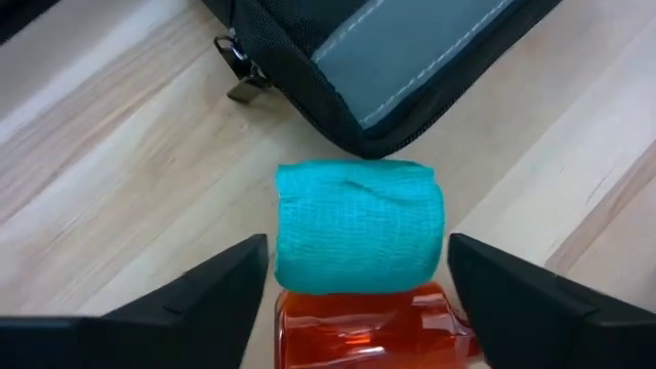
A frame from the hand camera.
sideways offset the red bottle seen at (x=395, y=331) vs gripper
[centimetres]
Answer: right: 1.3 centimetres
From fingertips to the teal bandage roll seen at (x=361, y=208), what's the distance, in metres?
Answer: 0.017 metres
